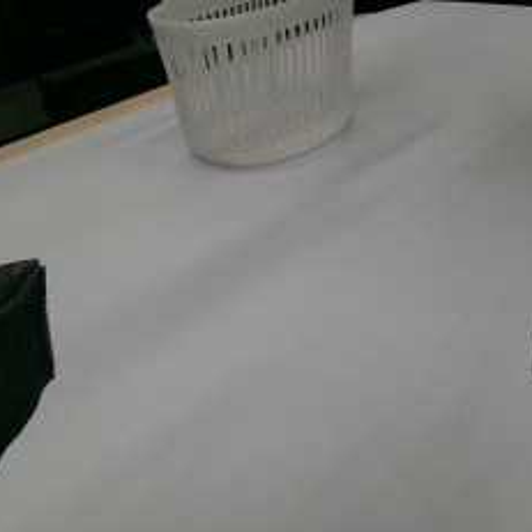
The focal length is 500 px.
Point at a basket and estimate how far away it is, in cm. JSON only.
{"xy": [252, 51], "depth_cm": 29.2}
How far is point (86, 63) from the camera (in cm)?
147.1
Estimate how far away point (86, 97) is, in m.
1.229
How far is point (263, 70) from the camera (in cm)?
29.8
